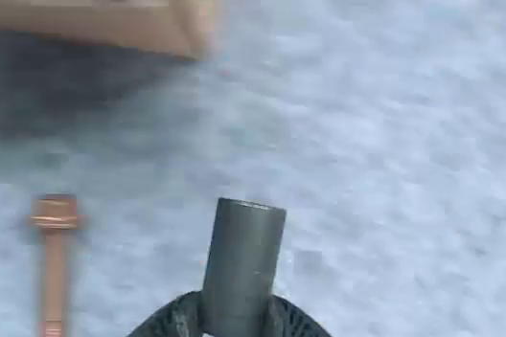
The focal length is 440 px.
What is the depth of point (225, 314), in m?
0.114
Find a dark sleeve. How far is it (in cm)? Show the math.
Location: (242, 263)
Edges: (207, 265), (273, 277)
Span in pixels = √((273 - 207)² + (277 - 265)²) = 67 px
Actual span ≈ 1.8 cm
Distance = focal length · actual span / span in pixels = 440 · 1.8 / 67 = 11.8 cm
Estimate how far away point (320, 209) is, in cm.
16.2
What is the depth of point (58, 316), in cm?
15.9
